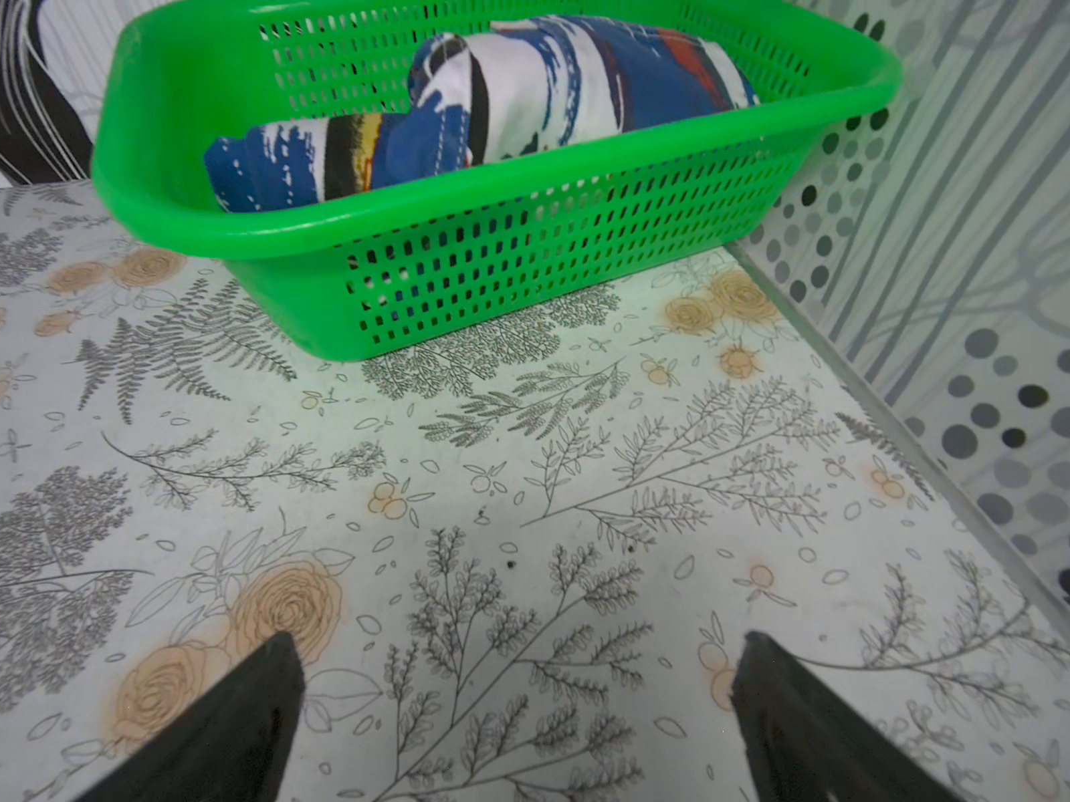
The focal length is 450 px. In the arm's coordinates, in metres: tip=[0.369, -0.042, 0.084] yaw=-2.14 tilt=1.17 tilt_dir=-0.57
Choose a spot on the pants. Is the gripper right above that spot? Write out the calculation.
Pants: at (509, 105)
Where the gripper would land: (518, 713)
Error right in the picture ~ -0.007 m
Error up in the picture ~ 0.181 m
Picture right, in the arm's axes = (cos(yaw), sin(yaw)) = (cos(-2.14), sin(-2.14)) = (-0.539, -0.842)
Picture up, in the arm's axes = (-sin(yaw), cos(yaw)) = (0.842, -0.539)
Move = error right * picture right + error up * picture up = -0.007 * (-0.539, -0.842) + 0.181 * (0.842, -0.539) = (0.156, -0.092) m
Goal = tip + move = (0.369, -0.042) + (0.156, -0.092) = (0.525, -0.134) m
Distance to move = sqrt(0.156**2 + (-0.092)**2) = 0.181 m
Lined up (within 0.02 m)? 0.181 >= 0.02, so no
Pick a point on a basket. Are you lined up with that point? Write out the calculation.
Basket: at (543, 265)
Where the gripper would land: (518, 713)
Error right in the picture ~ 0.011 m
Error up in the picture ~ 0.174 m
Picture right, in the arm's axes = (cos(yaw), sin(yaw)) = (cos(-2.14), sin(-2.14)) = (-0.539, -0.842)
Picture up, in the arm's axes = (-sin(yaw), cos(yaw)) = (0.842, -0.539)
Move = error right * picture right + error up * picture up = 0.011 * (-0.539, -0.842) + 0.174 * (0.842, -0.539) = (0.141, -0.103) m
Goal = tip + move = (0.369, -0.042) + (0.141, -0.103) = (0.510, -0.145) m
Distance to move = sqrt(0.141**2 + (-0.103)**2) = 0.175 m
Lined up (within 0.02 m)? 0.175 >= 0.02, so no
